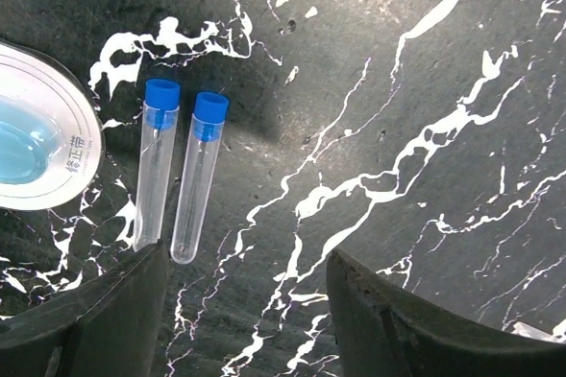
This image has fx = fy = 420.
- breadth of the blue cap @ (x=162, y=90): 0.012m.
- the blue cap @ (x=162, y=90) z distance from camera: 0.152m.
